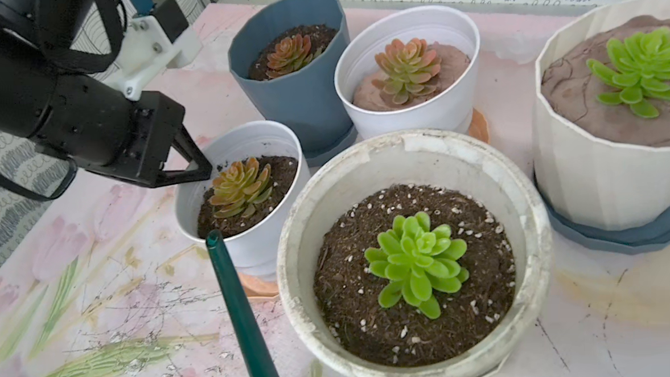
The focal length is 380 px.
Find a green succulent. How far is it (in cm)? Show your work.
Location: (416, 257)
Edge pixels: (384, 307), (446, 225)
Size in pixels = √((446 - 384)² + (307 - 225)²) = 103 px
Actual size ≈ 6.5 cm
Distance = focal length · actual size / size in pixels = 380 · 6.5 / 103 = 24.0 cm
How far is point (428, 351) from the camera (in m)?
0.240
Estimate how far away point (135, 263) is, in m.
0.512
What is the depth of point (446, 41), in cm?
36.8
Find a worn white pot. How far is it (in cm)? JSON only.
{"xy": [443, 158], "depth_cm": 27.2}
